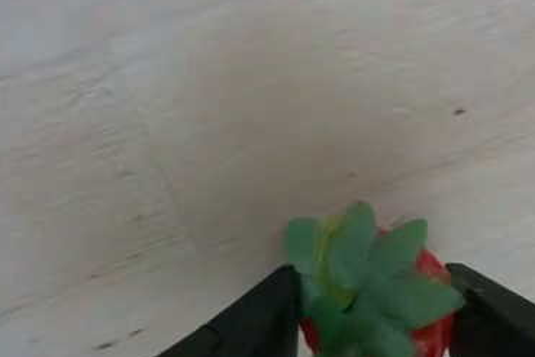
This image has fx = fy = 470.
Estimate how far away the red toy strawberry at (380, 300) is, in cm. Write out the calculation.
Actual size ≈ 3.0 cm
Endpoints: (302, 322), (449, 282)
Size in pixels = √((449 − 302)² + (322 − 282)²) = 152 px
Distance = focal length × actual size ÷ size in pixels = 470 × 3.0 ÷ 152 = 9.3 cm
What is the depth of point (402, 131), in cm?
10.4
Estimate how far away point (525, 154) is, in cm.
11.1
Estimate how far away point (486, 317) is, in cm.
7.8
